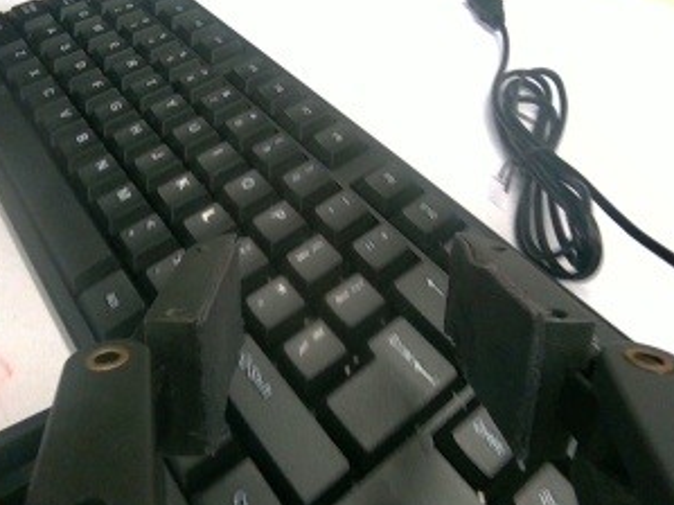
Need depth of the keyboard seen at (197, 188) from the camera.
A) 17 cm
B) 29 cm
A
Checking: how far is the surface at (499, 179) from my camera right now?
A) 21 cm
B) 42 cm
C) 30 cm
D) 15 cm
A
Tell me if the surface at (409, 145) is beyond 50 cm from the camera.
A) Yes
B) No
B
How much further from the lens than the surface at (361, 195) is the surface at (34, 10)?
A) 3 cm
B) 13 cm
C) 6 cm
C
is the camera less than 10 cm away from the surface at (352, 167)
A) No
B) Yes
A
